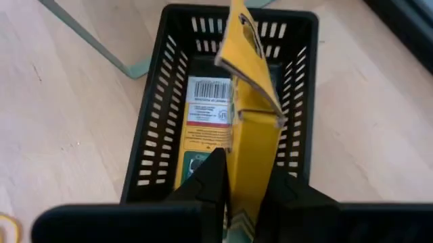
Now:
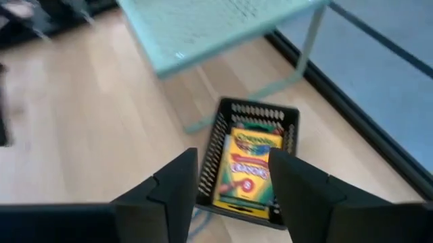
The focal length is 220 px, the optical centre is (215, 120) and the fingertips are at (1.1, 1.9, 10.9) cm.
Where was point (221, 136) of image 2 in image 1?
[178, 79]
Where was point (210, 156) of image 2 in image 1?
[155, 120]
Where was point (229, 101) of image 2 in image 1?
[181, 12]
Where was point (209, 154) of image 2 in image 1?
[152, 118]
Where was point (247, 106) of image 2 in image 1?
[220, 21]
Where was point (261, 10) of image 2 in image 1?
out of view
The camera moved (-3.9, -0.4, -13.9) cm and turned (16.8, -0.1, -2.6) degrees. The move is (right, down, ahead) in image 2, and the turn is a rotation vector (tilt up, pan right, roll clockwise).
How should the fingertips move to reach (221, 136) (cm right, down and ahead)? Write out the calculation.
Same point in image 1: (178, 79)
Lens distortion: small
With the camera's turn undone = (178, 79) rotated by (-16.8, 0.1, 2.6) degrees = (179, 142)
Shift in x = 179 - 221 = -42 px
Pixels from centre = 179 - 215 = -36 px
Depth = (focal length * move right - pixels from centre * move ahead) / shift = (220 * (-3.9) - (-36) * (-13.9)) / (-42) = (-858 - 500.4) / (-42) = -1358.4 / (-42) = 32.3 cm
Right of the camera = (x - centre x) * depth / focal length = (221 - 215) * 32.3 / 220 = 0.9 cm
Down from the camera = (y - centre y) * depth / focal length = (136 - 120) * 32.3 / 220 = 2.3 cm
From the fingertips = (right, down, depth) - fingertips = (0.9, 2.3, 32.3) - (1.1, 1.9, 10.9) = (-0.2, 0.4, 21.4) cm
Between the fingers? no
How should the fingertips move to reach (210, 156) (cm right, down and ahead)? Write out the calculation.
Same point in image 1: (155, 120)
Lens distortion: small
With the camera's turn undone = (155, 120) rotated by (-16.8, 0.1, 2.6) degrees = (151, 183)
Shift in x = 151 - 210 = -59 px
Pixels from centre = 151 - 215 = -64 px
Depth = (focal length * move right - pixels from centre * move ahead) / shift = (220 * (-3.9) - (-64) * (-13.9)) / (-59) = (-858 - 889.6) / (-59) = -1747.6 / (-59) = 29.6 cm
Right of the camera = (x - centre x) * depth / focal length = (210 - 215) * 29.6 / 220 = -0.7 cm
Down from the camera = (y - centre y) * depth / focal length = (156 - 120) * 29.6 / 220 = 4.8 cm
From the fingertips = (right, down, depth) - fingertips = (-0.7, 4.8, 29.6) - (1.1, 1.9, 10.9) = (-1.8, 2.9, 18.7) cm
Between the fingers? no
